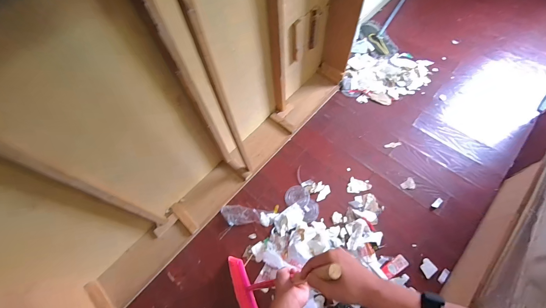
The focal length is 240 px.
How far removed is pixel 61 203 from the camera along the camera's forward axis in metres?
1.14

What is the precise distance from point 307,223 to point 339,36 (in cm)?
110.6

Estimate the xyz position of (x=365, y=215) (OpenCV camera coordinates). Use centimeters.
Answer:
(50.2, 33.3, 130.1)

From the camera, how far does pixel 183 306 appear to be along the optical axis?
115.7cm

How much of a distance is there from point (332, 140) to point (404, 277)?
82.3 centimetres

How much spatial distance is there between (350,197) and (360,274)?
3.452 ft

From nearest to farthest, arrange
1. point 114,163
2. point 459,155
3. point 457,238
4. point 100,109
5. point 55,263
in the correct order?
point 100,109 → point 114,163 → point 55,263 → point 457,238 → point 459,155

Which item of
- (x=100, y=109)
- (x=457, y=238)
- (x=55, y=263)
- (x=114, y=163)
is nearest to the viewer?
(x=100, y=109)

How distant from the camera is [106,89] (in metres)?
0.83

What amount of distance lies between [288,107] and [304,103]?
4.83 inches

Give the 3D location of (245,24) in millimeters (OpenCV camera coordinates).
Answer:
(-118, -555, 1034)

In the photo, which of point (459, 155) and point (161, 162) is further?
point (459, 155)

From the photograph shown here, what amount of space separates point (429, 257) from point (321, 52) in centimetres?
131.8

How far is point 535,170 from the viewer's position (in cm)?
111.7

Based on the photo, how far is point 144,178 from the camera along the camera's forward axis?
3.678ft

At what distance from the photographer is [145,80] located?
0.93m

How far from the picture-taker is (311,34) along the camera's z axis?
1381 millimetres

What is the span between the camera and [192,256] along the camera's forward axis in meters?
1.27

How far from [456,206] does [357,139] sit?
25.11 inches

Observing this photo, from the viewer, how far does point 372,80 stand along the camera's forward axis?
168.9cm

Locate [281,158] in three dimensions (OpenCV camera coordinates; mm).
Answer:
(54, 29, 1460)

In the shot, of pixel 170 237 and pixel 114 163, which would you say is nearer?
pixel 114 163
